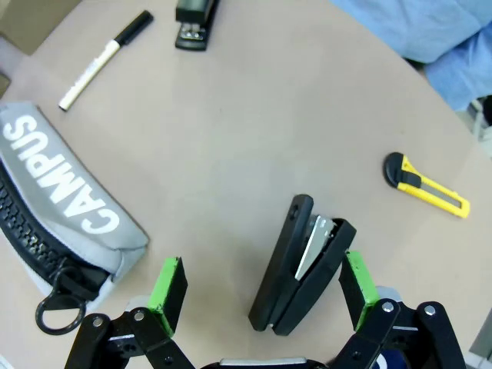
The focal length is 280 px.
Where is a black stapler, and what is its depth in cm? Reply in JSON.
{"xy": [313, 244], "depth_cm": 22.3}
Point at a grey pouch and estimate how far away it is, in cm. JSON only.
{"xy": [78, 242], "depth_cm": 16.2}
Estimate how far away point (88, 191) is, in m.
0.216
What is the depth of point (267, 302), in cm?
21.8
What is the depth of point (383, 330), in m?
0.076
